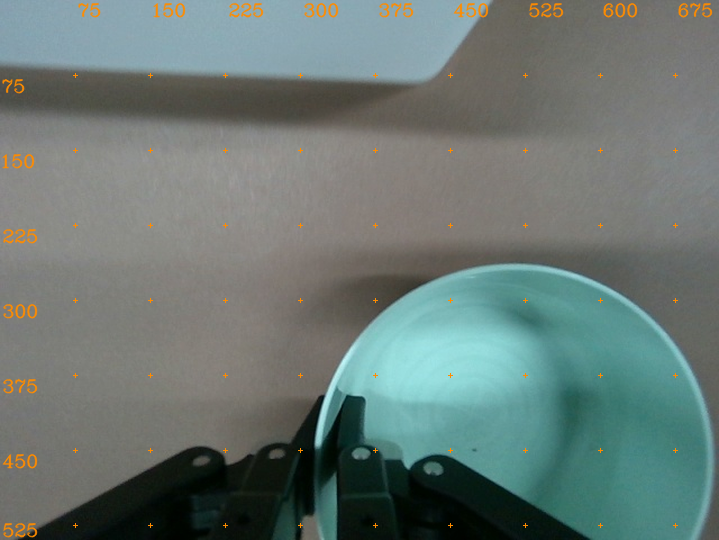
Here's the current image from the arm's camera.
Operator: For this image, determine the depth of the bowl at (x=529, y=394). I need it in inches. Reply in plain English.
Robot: Looks like 7.1 inches.
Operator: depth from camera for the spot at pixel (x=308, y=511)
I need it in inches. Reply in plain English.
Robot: Around 4.8 inches.
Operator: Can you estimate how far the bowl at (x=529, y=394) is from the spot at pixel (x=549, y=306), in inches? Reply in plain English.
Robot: 1.7 inches
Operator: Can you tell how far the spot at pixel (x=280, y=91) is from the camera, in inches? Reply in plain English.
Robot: It's 6.4 inches away.
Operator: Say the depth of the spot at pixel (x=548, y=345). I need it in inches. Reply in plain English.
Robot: The camera is 6.8 inches from the spot at pixel (x=548, y=345).
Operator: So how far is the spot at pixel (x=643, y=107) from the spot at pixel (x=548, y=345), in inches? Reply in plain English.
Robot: approx 3.8 inches
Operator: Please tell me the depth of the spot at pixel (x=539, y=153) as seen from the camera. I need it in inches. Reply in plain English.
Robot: 6.4 inches, roughly.
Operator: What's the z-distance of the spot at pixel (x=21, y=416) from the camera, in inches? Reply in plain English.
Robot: Looks like 7.0 inches.
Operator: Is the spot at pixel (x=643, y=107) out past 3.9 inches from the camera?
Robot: Yep.
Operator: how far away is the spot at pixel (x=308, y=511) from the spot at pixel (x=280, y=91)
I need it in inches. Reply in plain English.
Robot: Somewhere around 5.6 inches.
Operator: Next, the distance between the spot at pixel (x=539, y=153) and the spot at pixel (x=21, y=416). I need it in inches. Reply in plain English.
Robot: Looks like 9.1 inches.
